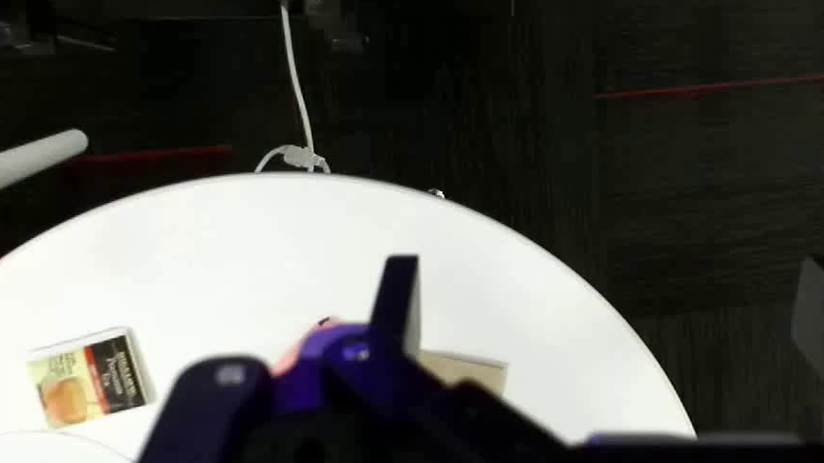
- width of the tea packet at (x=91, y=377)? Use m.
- 0.062 m
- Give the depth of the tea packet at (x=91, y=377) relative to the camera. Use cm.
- 43.6 cm
